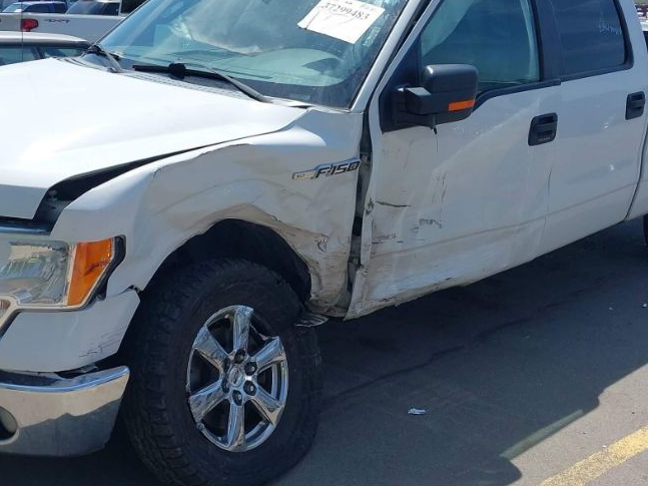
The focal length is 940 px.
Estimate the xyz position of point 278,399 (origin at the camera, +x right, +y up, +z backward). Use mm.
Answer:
(-181, -626, -3758)

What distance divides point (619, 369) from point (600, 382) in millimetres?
238

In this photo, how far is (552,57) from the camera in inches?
193

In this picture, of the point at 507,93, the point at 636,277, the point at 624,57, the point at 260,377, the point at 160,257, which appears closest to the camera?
the point at 160,257

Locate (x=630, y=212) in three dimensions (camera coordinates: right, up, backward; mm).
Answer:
(1908, 188, -5937)

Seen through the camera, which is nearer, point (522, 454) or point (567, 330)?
point (522, 454)

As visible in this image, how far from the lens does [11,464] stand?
3.79 m

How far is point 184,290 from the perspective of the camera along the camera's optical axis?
329cm

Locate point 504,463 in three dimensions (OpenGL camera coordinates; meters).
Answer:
(0.76, -0.93, -4.00)

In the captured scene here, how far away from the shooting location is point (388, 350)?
516 centimetres

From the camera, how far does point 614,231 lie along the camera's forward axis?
26.1 feet

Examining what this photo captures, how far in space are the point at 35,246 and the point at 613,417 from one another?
288 centimetres

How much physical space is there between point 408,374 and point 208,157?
80.4 inches

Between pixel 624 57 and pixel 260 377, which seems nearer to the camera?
pixel 260 377

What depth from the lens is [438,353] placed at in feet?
16.9

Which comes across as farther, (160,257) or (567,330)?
(567,330)

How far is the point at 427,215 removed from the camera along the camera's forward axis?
165 inches

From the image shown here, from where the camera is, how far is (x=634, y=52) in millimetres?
5604

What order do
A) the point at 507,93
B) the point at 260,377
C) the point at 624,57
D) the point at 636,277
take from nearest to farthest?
the point at 260,377, the point at 507,93, the point at 624,57, the point at 636,277

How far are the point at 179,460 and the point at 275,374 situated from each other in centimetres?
59

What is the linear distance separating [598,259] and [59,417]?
5.03 m

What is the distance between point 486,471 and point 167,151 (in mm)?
1887

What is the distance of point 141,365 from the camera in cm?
320
